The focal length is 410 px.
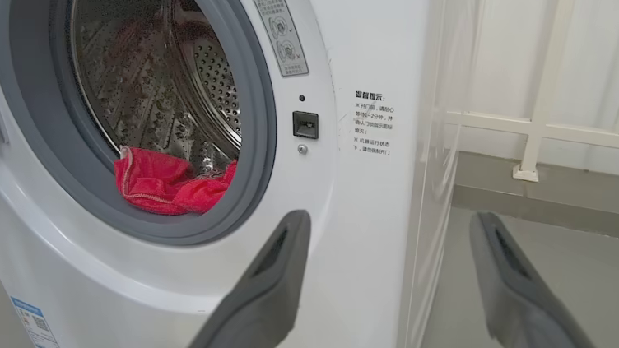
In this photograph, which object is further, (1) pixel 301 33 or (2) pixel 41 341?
(2) pixel 41 341

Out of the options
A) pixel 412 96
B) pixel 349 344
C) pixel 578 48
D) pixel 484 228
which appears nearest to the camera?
pixel 484 228

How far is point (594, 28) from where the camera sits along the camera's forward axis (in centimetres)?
101.3

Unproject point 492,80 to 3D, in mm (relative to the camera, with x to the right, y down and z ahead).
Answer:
(554, -289, 1167)

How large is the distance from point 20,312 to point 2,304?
0.25m

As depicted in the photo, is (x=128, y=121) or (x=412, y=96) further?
(x=128, y=121)

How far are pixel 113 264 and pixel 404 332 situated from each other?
14.36 inches

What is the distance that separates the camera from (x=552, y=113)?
3.704 ft

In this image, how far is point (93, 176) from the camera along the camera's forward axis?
0.53 m

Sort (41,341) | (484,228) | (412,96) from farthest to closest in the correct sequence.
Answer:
(41,341)
(412,96)
(484,228)

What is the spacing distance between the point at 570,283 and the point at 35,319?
996mm

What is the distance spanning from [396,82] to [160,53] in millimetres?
627

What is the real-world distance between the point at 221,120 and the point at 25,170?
367 millimetres

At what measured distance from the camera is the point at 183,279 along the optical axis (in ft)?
1.61

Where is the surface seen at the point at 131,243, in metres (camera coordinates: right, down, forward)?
(-0.205, 0.082, 0.507)

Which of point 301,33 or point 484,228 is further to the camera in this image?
point 301,33

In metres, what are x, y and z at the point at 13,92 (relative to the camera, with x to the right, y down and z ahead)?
(-0.314, -0.087, 0.484)

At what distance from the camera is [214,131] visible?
0.85m

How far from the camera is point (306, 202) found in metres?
0.37

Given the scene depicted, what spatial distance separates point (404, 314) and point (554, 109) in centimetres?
104.1

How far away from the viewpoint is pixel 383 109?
28.6 cm

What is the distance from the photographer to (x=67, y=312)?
604mm

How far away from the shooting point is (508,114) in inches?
46.06
